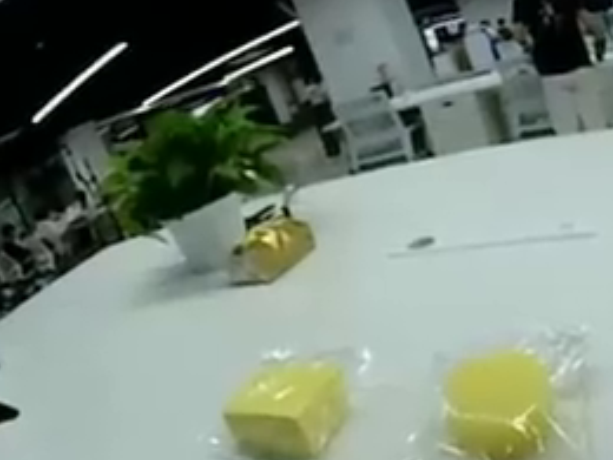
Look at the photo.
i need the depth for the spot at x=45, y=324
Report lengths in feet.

The spot at x=45, y=324 appears at a camera distance of 4.1 feet.

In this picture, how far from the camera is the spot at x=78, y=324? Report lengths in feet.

The camera is separated from the spot at x=78, y=324 by 3.4 feet.

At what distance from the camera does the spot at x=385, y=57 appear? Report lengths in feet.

Looking through the camera, the spot at x=385, y=57 is about 17.1 feet away.

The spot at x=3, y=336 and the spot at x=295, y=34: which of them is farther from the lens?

In terms of distance to the camera, between the spot at x=3, y=336 and the spot at x=295, y=34 the larger belongs to the spot at x=295, y=34.

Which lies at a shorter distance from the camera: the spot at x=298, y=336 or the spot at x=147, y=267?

From the camera's viewpoint, the closer of the spot at x=298, y=336 and the spot at x=147, y=267 is the spot at x=298, y=336.

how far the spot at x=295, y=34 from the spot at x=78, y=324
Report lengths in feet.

The segment joining the spot at x=295, y=34 and the spot at x=78, y=324 has a length of 16.7 feet.

